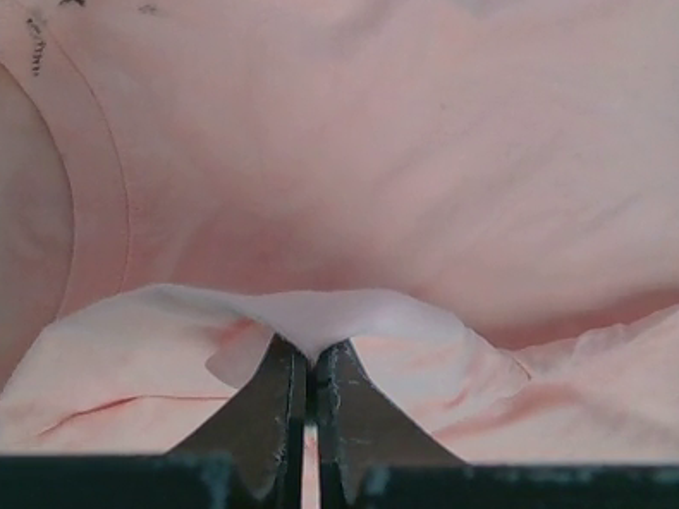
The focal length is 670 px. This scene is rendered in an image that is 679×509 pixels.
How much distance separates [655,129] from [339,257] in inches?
8.21

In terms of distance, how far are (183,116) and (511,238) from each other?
0.171 meters

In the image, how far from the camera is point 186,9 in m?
0.258

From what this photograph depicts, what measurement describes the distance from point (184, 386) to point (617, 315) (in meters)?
0.275

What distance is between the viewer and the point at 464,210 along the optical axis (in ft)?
1.059

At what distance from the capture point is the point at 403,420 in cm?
9.2

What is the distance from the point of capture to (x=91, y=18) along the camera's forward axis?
24.1cm

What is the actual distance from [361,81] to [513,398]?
0.169 meters

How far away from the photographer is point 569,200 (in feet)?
1.155

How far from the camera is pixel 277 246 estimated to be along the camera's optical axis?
0.911 ft

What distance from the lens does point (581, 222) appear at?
1.169 ft

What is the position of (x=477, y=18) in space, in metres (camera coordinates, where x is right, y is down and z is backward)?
(0.065, -0.112, -0.319)

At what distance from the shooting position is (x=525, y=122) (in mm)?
337

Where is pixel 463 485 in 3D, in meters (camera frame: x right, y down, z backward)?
(0.006, 0.012, -0.034)

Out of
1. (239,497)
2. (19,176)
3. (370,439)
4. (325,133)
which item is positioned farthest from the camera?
(325,133)

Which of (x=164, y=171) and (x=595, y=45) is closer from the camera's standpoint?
(x=164, y=171)

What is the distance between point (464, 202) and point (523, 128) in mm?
51

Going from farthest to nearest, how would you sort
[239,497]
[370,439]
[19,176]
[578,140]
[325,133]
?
[578,140]
[325,133]
[19,176]
[370,439]
[239,497]

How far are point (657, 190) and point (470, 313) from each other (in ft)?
0.472

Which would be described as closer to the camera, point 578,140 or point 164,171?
point 164,171

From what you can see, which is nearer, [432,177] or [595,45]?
[432,177]

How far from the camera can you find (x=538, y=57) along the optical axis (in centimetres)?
33.8

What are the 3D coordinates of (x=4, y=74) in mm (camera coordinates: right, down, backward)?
(-118, -63, -232)
